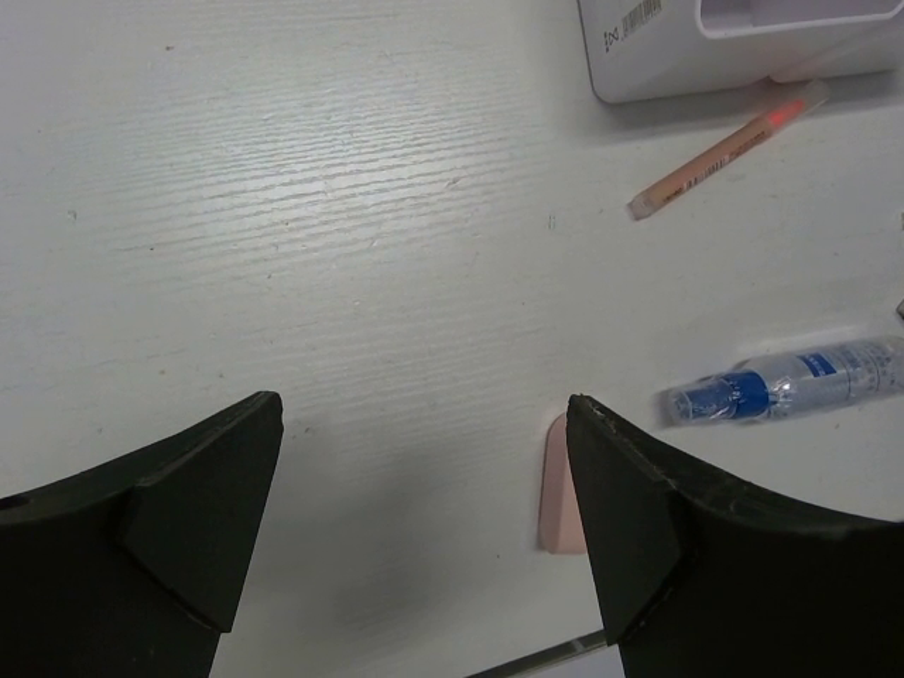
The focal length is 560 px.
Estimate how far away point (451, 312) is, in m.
0.247
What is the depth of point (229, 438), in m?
0.115
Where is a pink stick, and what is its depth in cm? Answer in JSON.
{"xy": [728, 149], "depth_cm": 26.5}
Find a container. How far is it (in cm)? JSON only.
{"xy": [735, 43], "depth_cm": 20.0}
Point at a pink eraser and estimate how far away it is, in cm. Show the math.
Location: (561, 488)
Opposite edges: (545, 437), (564, 554)
Apparent size = √((564 − 545)² + (554 − 437)²) = 119 px
Real size ≈ 5.2 cm
Depth = focal length × real size ÷ apparent size = 560 × 5.2 ÷ 119 = 24.5 cm
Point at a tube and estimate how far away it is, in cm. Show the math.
Location: (791, 384)
Opposite edges: (777, 354), (788, 416)
Apparent size = √((788 − 777)² + (416 − 354)²) = 63 px
Real size ≈ 3.0 cm
Depth = focal length × real size ÷ apparent size = 560 × 3.0 ÷ 63 = 26.7 cm
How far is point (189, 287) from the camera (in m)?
0.221
